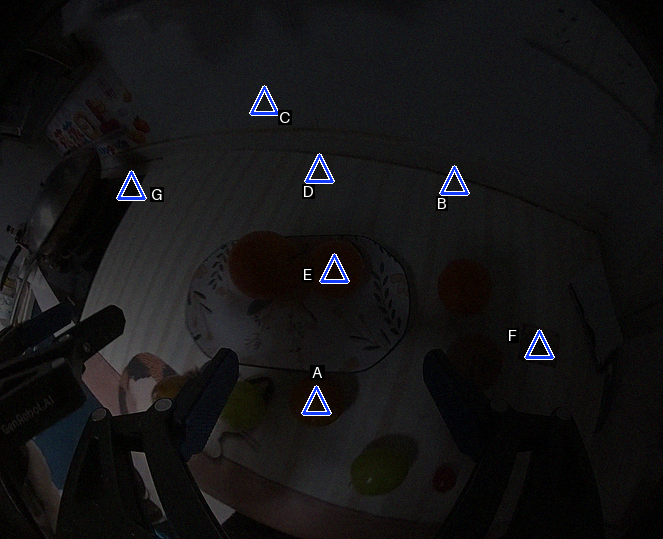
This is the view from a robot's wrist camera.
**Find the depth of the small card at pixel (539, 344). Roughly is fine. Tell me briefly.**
Roughly 24 cm from the viewpoint.

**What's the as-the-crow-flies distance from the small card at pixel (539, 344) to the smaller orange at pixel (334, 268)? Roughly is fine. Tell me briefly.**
~28 cm

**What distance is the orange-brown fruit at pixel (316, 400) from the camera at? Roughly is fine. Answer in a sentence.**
I'd estimate 22 cm.

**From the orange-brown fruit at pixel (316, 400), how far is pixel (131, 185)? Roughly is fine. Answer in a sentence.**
It's about 66 cm.

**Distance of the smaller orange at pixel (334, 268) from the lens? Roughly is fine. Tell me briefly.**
About 26 cm.

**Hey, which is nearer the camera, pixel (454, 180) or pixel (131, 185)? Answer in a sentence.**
Pixel (454, 180) is nearer the lens.

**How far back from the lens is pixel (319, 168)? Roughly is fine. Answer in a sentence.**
It's about 38 cm away.

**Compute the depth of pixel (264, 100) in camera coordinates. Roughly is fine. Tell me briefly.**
Roughly 32 cm.

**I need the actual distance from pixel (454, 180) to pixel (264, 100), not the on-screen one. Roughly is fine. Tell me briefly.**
About 32 cm apart.

